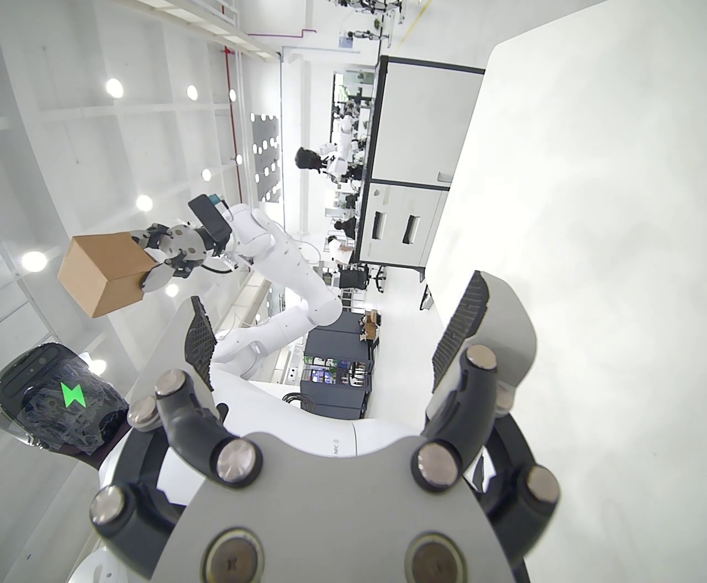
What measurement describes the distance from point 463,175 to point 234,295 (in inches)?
245.32

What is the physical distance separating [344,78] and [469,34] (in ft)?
12.72

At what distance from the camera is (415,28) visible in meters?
3.59

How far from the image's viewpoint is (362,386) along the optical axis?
4.84m

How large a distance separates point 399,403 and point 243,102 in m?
6.26

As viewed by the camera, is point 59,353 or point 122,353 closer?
point 59,353

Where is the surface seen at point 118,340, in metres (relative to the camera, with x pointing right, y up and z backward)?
(-2.942, -0.796, -3.423)

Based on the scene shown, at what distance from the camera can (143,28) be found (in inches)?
122.37

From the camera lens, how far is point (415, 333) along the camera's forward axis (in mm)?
2874

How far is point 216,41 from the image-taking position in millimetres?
4187

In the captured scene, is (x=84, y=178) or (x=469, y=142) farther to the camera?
(x=84, y=178)

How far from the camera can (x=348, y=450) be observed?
0.48 metres

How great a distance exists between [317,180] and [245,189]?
1644mm

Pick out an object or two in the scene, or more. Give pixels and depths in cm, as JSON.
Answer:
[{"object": "carton", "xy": [103, 272], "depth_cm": 32.9}]

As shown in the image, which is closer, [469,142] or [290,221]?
[469,142]

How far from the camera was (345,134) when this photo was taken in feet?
6.43

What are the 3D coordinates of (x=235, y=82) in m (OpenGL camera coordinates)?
(-2.098, 3.956, -5.105)

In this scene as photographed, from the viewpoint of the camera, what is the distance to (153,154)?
3.66 metres
